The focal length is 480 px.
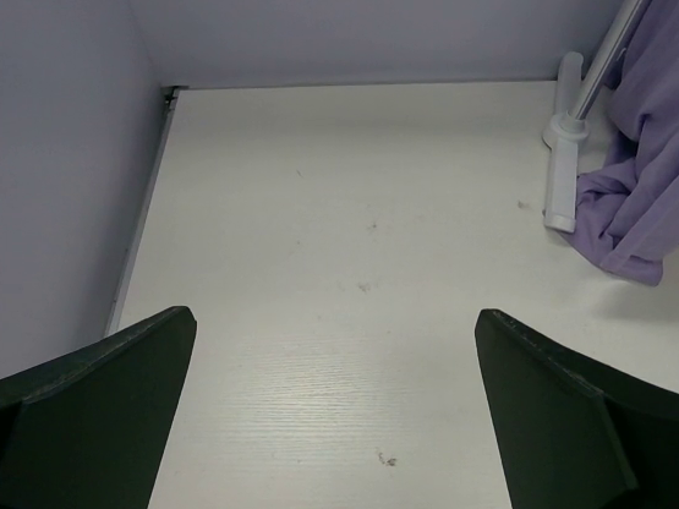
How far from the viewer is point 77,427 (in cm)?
8.7

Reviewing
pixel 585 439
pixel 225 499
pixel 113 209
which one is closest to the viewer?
pixel 585 439

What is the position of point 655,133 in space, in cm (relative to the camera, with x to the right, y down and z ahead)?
(34.6, -13.2, 51.3)

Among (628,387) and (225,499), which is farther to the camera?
(225,499)

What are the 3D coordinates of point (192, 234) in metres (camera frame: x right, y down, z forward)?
(-0.180, -0.025, 0.591)

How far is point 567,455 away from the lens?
88mm

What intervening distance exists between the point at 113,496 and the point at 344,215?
513mm

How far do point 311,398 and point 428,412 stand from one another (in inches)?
4.51

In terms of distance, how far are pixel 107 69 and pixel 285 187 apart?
262 mm

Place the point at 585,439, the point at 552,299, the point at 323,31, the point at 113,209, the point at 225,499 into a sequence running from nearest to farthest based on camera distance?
1. the point at 585,439
2. the point at 225,499
3. the point at 552,299
4. the point at 113,209
5. the point at 323,31

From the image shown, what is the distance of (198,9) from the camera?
685mm

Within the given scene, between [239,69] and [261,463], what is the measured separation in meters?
0.592

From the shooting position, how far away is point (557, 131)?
64.2cm

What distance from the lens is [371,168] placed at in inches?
25.49

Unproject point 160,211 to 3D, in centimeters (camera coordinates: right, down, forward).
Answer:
(-22.7, -5.5, 61.4)

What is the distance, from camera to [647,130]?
1.740 ft

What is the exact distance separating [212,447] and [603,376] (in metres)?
0.423

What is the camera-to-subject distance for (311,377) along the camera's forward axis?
47.9cm

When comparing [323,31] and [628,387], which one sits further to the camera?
[323,31]

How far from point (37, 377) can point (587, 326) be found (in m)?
0.525

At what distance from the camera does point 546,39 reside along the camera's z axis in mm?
725

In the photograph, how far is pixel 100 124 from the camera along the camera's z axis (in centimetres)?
57.5
